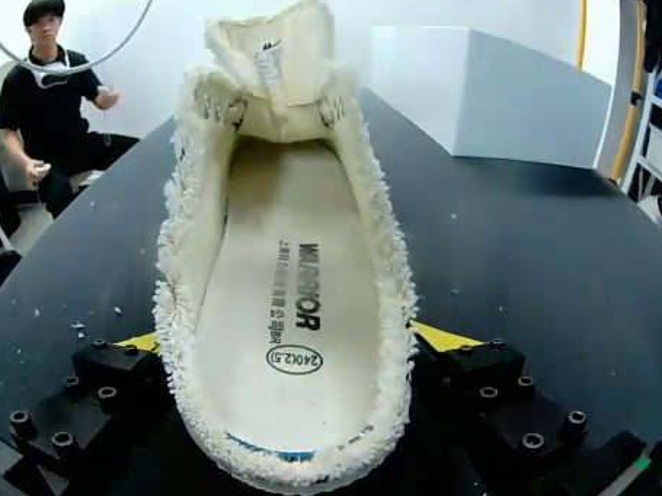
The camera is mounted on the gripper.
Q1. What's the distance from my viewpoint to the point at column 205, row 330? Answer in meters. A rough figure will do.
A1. 0.10 meters

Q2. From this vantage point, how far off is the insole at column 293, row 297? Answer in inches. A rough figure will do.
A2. 5 inches

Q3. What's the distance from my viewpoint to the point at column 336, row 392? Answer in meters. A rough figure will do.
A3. 0.09 meters

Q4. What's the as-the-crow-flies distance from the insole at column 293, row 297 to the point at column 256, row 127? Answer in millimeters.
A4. 112 millimeters

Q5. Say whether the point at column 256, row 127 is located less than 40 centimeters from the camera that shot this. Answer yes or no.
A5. yes

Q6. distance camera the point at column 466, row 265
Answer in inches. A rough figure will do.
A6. 7 inches

